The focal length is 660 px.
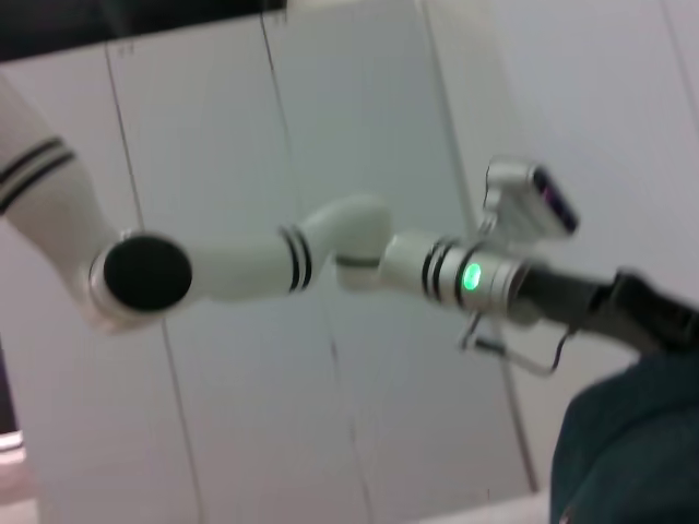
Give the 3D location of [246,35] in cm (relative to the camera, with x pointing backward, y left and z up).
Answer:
(-159.6, 26.5, 55.0)

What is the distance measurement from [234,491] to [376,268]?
1.197 m

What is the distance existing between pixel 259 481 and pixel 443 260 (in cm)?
125.2

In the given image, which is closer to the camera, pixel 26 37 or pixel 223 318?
pixel 223 318

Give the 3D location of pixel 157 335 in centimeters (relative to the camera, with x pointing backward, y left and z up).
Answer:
(-159.8, 47.9, -17.2)

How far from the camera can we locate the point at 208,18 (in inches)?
182.00

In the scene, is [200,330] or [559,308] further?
[200,330]

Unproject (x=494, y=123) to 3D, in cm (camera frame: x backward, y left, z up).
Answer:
(-125.8, -26.0, 26.7)

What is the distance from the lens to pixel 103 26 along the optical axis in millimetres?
4405

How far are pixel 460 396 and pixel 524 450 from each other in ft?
0.661

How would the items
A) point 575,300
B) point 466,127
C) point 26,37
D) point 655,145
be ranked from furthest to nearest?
point 26,37 → point 466,127 → point 655,145 → point 575,300

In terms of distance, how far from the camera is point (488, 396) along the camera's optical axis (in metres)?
1.600

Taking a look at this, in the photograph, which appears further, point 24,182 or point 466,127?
point 466,127

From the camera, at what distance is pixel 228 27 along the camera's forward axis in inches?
62.72

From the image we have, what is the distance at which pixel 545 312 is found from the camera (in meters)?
0.448

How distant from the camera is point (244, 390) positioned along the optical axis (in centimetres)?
160.3

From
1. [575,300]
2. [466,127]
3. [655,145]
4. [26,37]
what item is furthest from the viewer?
[26,37]

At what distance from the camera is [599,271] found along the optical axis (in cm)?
98.3

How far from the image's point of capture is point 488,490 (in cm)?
160.1

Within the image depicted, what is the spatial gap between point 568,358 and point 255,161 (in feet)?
2.801

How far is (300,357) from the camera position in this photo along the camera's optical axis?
1606mm

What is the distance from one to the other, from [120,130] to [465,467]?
1.154 meters

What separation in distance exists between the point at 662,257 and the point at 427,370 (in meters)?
0.849
